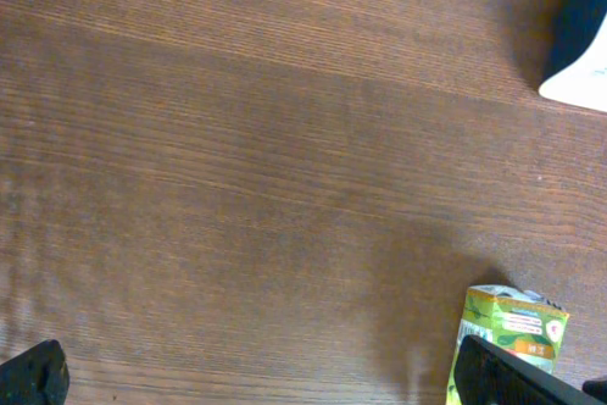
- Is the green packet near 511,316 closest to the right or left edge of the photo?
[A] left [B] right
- B
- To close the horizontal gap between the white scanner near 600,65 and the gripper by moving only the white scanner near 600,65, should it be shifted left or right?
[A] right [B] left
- B
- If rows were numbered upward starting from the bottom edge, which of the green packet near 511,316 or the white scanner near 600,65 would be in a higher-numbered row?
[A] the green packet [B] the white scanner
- B
